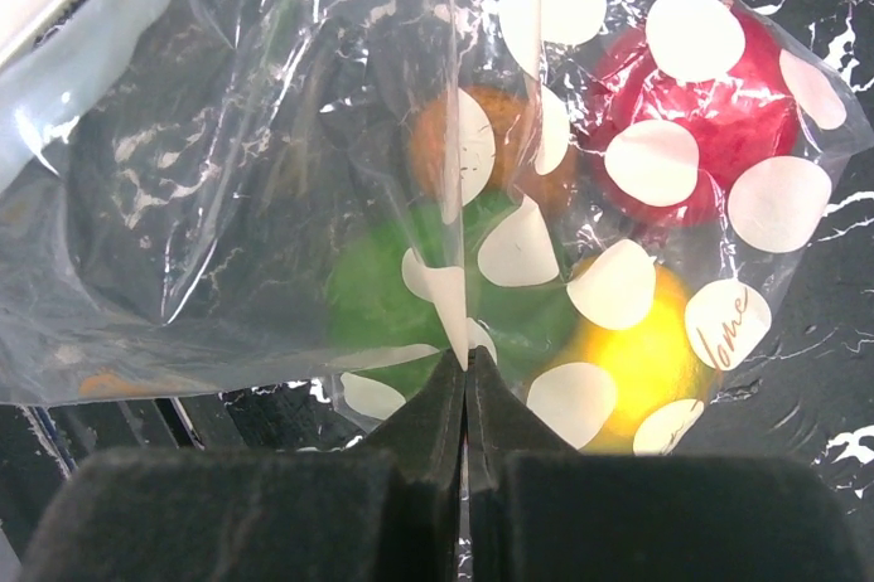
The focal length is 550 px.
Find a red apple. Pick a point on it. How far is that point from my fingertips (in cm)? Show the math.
Where the fingertips would meet: at (465, 355), depth ≈ 14.9 cm
Red apple: at (737, 110), depth ≈ 15.9 cm
Forward = object depth - fingertip depth = 15.9 - 14.9 = 1.0 cm
Right of the fingertips ≈ 7.9 cm
Down from the fingertips ≈ -7.0 cm
Total distance = sqrt(forward^2 + right^2 + down^2) = sqrt(1.0^2 + 7.9^2 + (-7.0)^2) = 10.6 cm
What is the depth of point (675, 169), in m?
0.163
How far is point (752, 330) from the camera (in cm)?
16.2
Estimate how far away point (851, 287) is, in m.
0.232
